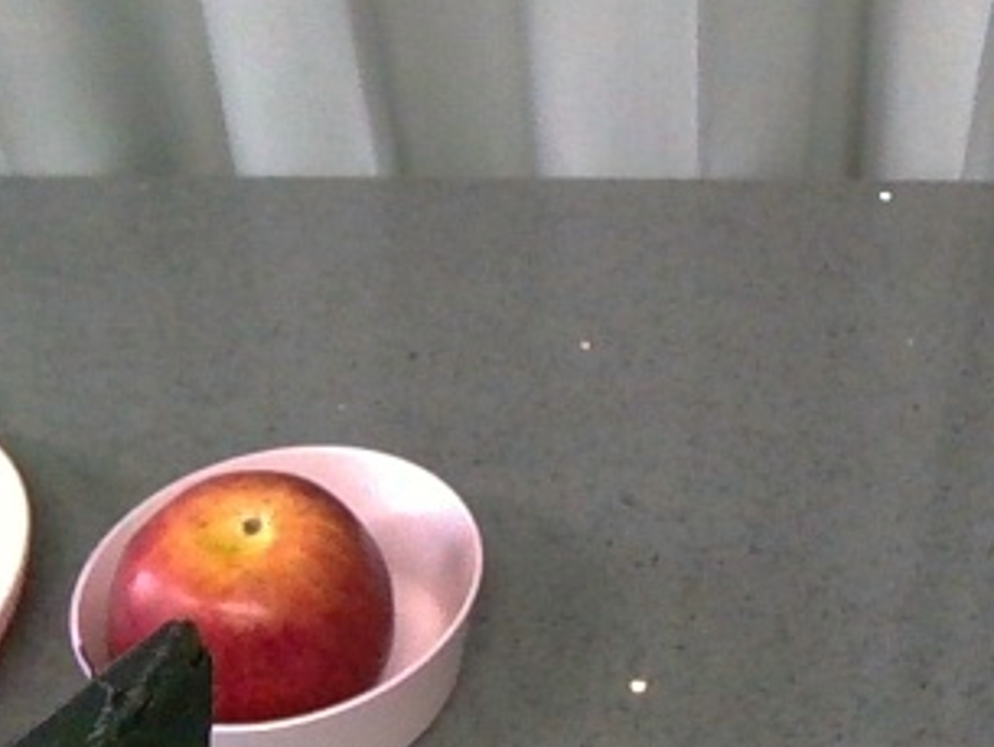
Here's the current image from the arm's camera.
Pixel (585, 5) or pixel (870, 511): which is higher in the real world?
pixel (585, 5)

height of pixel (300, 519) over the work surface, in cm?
about 7.1 cm

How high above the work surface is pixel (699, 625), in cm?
about 0.0 cm

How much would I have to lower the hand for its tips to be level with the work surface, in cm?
about 23.4 cm

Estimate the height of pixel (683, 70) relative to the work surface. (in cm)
about 6.9 cm

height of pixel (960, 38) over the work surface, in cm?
about 8.8 cm

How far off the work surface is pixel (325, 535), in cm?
about 6.6 cm

